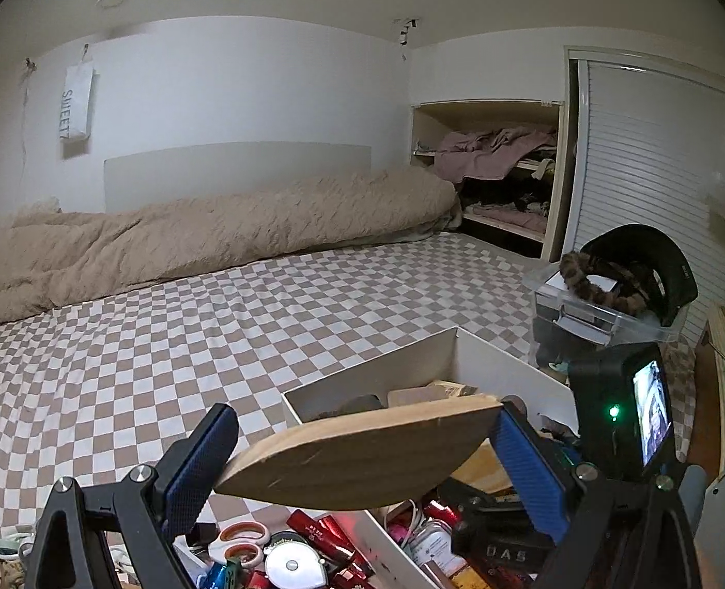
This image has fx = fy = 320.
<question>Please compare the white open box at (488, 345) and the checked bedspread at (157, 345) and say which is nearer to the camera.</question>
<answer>the white open box</answer>
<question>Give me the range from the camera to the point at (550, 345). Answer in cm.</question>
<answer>around 43.3 cm</answer>
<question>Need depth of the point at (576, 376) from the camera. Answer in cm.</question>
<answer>around 10.9 cm</answer>
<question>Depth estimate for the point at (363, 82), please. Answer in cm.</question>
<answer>around 122.4 cm</answer>
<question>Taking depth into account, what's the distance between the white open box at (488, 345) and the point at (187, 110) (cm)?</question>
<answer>around 122.3 cm</answer>
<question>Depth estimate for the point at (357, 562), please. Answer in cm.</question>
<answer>around 21.5 cm</answer>
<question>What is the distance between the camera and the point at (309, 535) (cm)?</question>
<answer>around 23.8 cm</answer>
